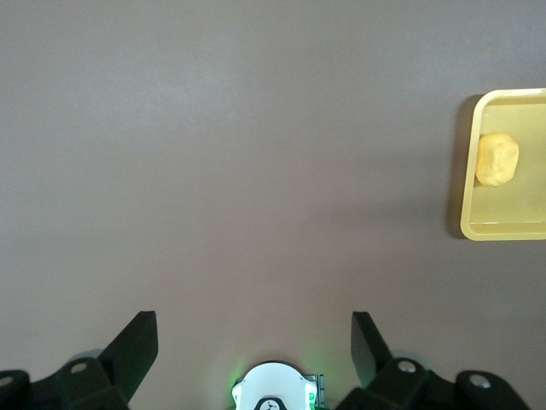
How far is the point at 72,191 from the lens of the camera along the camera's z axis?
2.112ft

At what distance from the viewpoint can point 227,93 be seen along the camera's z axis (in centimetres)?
58.1

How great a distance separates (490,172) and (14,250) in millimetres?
933

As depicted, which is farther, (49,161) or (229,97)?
(49,161)

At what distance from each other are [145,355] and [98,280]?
0.644 meters

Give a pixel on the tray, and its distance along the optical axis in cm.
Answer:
(513,226), 61.4 cm

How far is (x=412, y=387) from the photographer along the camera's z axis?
0.095m

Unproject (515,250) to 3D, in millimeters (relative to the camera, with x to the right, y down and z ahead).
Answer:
(459, 80, 626)

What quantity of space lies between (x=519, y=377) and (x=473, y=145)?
1.681ft

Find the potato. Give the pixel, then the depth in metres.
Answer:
[496,159], 0.548 metres

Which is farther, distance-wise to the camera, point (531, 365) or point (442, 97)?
point (531, 365)

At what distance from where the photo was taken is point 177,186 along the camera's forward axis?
62.9 centimetres

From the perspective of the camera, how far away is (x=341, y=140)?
1.944ft

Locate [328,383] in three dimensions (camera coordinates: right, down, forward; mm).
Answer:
(118, 387, 726)

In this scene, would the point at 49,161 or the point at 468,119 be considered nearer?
the point at 468,119

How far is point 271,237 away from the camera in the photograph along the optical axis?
2.119ft

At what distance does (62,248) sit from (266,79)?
1.752ft

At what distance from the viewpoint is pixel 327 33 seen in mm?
549

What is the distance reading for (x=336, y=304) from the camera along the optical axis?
2.215 feet
